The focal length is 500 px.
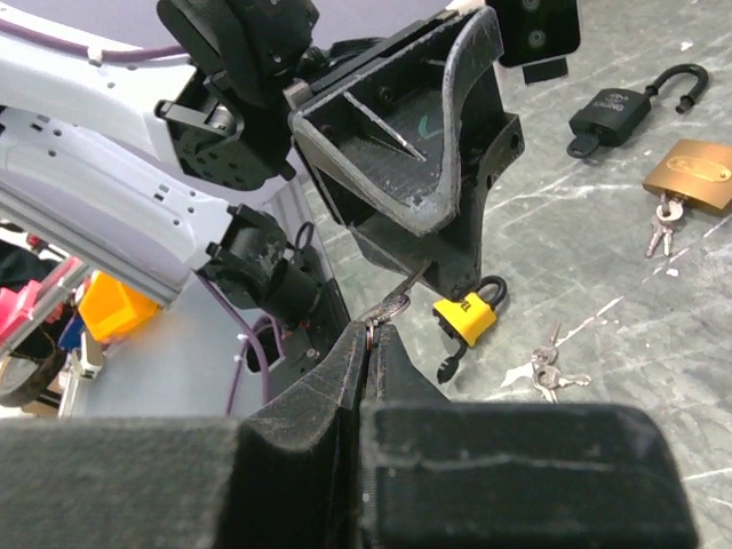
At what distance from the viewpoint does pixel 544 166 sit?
0.489 m

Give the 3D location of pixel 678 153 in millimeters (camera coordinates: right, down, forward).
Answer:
(251, -97, 381)

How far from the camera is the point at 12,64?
0.329 m

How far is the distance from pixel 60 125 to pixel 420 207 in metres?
0.382

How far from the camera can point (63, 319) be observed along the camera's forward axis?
1.328m

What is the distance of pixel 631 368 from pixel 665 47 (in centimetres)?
34.5

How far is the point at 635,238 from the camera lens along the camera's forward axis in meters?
0.384

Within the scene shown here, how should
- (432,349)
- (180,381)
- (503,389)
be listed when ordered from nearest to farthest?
(503,389) < (432,349) < (180,381)

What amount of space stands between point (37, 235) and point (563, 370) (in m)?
0.724

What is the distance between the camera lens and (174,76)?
32.5 centimetres

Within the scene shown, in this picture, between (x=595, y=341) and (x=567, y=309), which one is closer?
(x=595, y=341)

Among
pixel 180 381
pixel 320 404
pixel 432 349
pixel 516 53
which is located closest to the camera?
pixel 320 404

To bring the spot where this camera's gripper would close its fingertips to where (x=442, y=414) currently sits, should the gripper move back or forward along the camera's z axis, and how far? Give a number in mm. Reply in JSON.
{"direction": "back", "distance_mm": 116}

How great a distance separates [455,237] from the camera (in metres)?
0.182

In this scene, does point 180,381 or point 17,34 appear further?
point 180,381

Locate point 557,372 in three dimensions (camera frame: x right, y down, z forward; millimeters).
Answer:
(144, 73, 364)

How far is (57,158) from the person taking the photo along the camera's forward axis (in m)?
0.414

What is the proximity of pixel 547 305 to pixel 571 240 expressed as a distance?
0.065 m

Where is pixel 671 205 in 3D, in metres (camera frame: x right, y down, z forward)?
(0.239, -0.054, 0.372)

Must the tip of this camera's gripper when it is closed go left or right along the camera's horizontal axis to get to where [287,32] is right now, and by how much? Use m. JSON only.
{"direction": "left", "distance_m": 0.042}

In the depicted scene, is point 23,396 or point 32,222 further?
point 23,396

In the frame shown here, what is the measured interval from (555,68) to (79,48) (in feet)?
0.982

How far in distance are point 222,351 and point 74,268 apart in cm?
78.9

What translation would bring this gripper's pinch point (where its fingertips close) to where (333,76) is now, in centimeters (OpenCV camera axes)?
(-1.7, -10.2, 6.2)

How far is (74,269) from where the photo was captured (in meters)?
1.241

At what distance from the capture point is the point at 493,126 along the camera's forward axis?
23.2 centimetres

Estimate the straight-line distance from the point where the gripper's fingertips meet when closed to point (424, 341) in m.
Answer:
0.321
